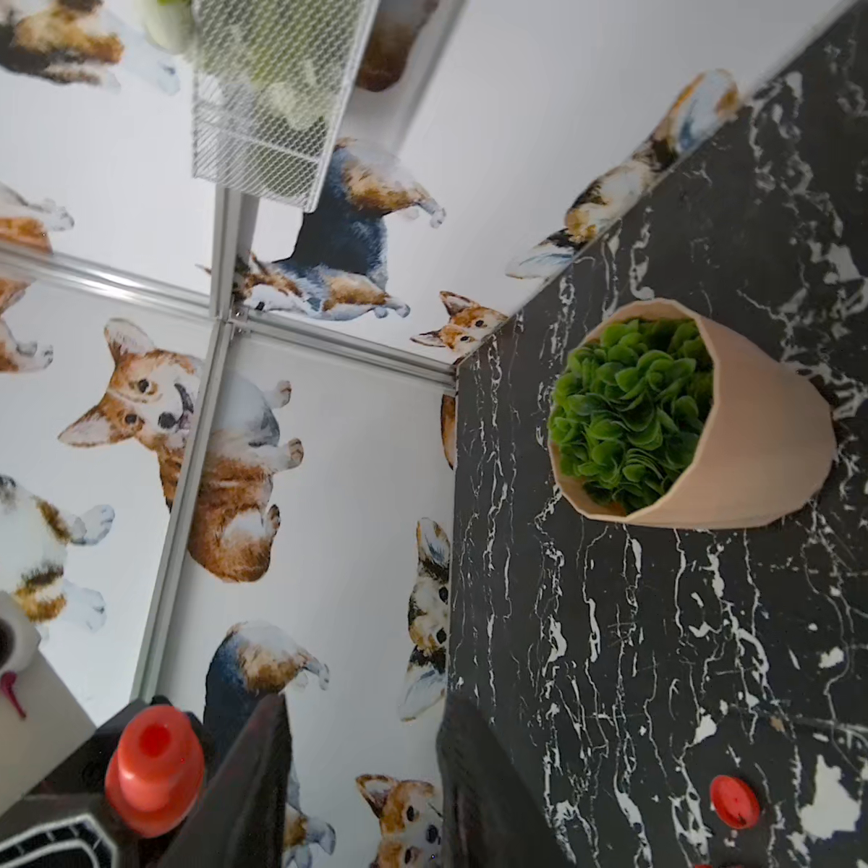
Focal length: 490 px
The potted green plant sits toward which compass direction, west or east, if this photo was taken with the camera level and looking north?
East.
In a top-to-bottom list of what's in the photo, would the round red cap at column 733, row 797 be placed ahead of the potted green plant?
No.
Of the right or left border of the picture, which does the potted green plant sit away from?
Left.
